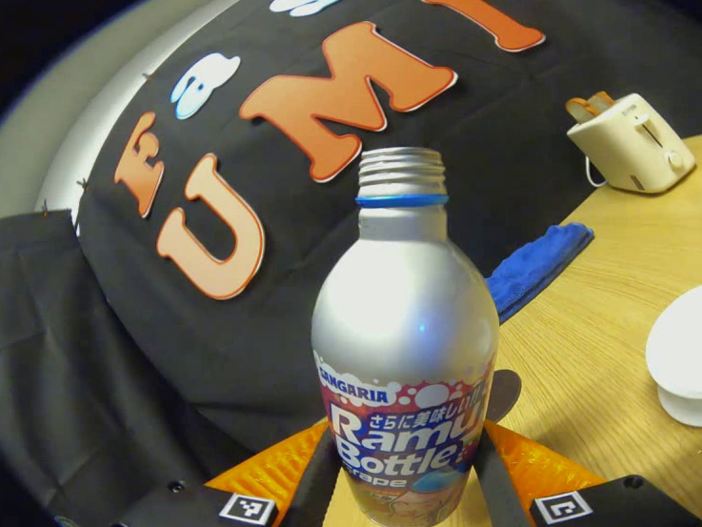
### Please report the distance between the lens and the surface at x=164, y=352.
About 71.9 centimeters.

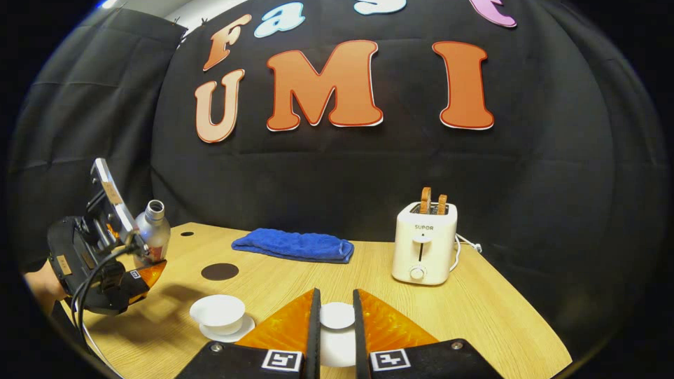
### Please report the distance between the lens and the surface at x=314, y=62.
About 56.7 centimeters.

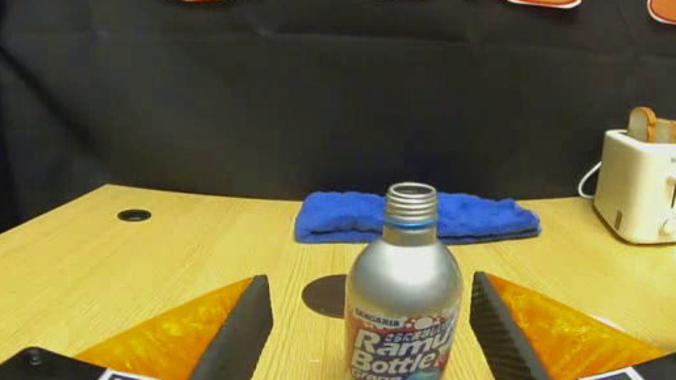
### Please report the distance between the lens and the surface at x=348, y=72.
About 62.9 centimeters.

